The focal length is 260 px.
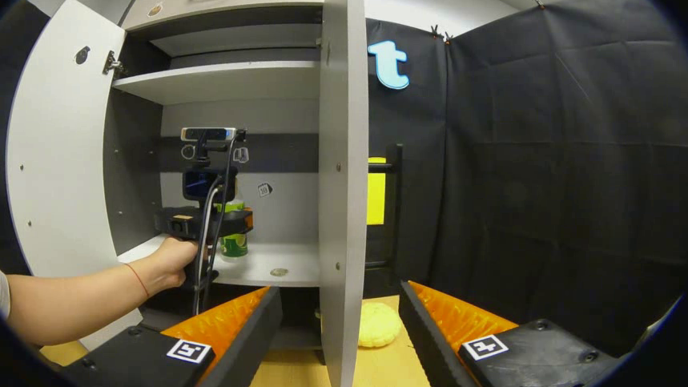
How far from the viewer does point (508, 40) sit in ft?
2.342

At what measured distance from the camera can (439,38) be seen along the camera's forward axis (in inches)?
42.32

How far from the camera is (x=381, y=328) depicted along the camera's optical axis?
0.644 m

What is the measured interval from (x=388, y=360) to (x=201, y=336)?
685 mm

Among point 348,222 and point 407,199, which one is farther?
point 407,199

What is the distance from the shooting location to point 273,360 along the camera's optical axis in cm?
54.1

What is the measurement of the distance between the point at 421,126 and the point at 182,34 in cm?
101.9

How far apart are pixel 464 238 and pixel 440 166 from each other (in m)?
0.393

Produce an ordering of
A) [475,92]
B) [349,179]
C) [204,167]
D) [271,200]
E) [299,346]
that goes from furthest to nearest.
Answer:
[475,92]
[271,200]
[299,346]
[204,167]
[349,179]

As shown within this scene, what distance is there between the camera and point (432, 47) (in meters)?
1.076

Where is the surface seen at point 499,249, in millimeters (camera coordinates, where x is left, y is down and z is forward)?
(-609, 261, 858)

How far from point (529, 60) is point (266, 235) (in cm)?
117.5

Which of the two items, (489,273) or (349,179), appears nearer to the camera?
(349,179)

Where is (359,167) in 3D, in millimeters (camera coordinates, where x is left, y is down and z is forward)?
(-11, -21, 176)

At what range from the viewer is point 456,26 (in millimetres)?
1135

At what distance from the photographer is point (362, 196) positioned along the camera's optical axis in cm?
18.1

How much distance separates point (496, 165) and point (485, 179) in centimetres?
8.5

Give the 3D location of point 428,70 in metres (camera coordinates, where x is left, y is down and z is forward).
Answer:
(-0.426, -0.676, 1.076)

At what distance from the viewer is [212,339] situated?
0.279 feet

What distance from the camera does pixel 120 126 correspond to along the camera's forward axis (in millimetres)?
413

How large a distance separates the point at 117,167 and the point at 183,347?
1.970ft

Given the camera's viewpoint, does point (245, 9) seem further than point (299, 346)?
No

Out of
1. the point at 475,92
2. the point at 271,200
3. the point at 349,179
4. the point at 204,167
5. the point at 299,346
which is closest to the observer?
the point at 349,179
